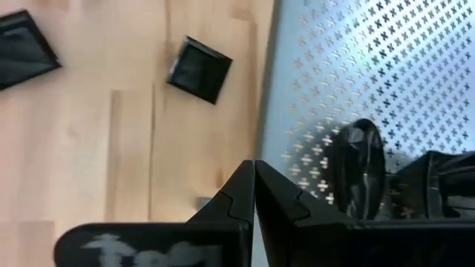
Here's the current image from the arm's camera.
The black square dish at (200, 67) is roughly sixty-one millimetres across.
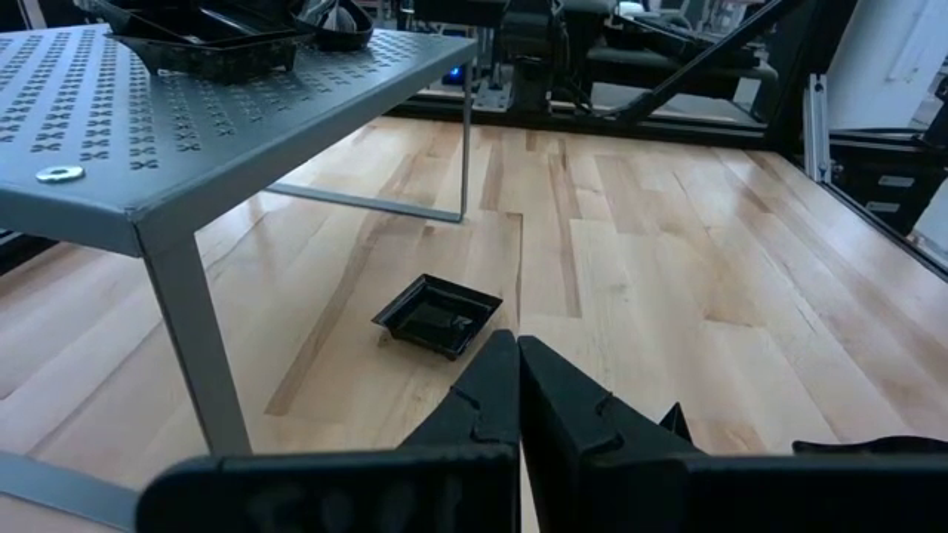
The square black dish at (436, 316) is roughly sixty-two millimetres across.
